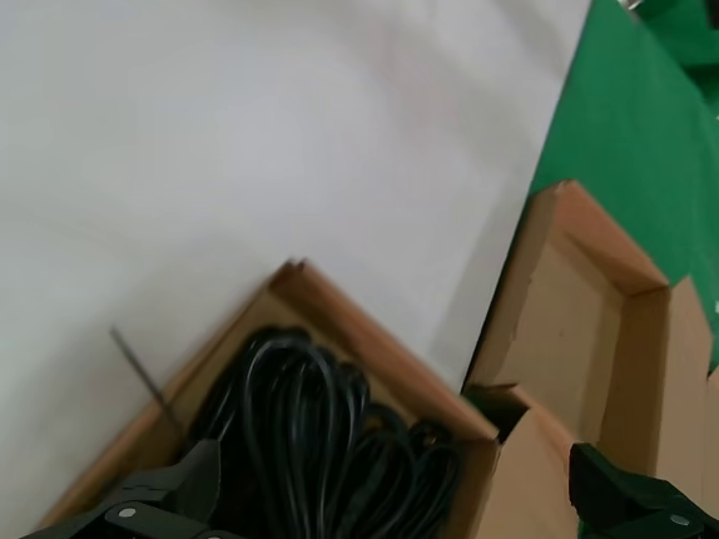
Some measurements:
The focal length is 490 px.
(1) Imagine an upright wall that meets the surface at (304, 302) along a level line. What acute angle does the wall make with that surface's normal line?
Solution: 89°
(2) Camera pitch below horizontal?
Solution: 54°
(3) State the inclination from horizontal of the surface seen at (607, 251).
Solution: 87°
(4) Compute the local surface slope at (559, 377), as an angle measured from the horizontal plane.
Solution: 1°
